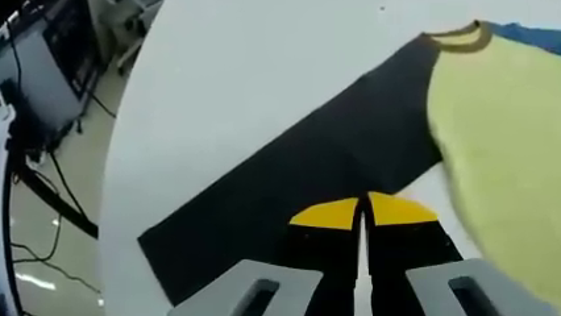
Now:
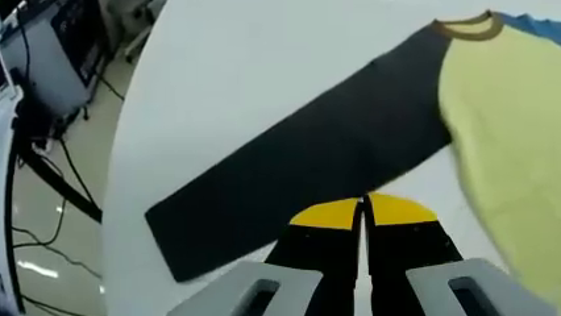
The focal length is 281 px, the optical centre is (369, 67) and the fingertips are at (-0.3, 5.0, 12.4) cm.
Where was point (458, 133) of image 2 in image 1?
[448, 150]
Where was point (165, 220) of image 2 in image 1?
[160, 244]
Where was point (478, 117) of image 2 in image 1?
[468, 132]
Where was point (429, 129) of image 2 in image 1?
[419, 147]
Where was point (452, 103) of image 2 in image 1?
[441, 118]
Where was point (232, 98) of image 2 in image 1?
[224, 116]
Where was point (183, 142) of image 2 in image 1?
[177, 158]
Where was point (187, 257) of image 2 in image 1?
[183, 278]
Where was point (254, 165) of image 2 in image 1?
[248, 186]
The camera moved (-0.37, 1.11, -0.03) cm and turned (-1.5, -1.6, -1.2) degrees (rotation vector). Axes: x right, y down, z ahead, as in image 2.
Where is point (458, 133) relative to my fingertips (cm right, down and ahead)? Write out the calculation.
Match in image 1: (448, 150)
Lens distortion: too large to triangulate
Depth ≈ 26.6 cm
Right of the camera ≈ 9.0 cm
Down from the camera ≈ 6.6 cm
Offset = (right, down, depth) - fingertips = (9.0, 6.6, 26.6) - (-0.3, 5.0, 12.4) = (9.3, 1.6, 14.2) cm
Is that point where the fingertips would close? no
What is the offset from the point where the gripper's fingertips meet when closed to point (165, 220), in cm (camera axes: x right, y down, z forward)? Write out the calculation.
Match in image 1: (160, 244)
Lens distortion: too large to triangulate
Depth ≈ 18.2 cm
Right of the camera ≈ -19.3 cm
Down from the camera ≈ 14.4 cm
Offset = (right, down, depth) - fingertips = (-19.3, 14.4, 18.2) - (-0.3, 5.0, 12.4) = (-19.0, 9.4, 5.8) cm
Is that point where the fingertips would close? no
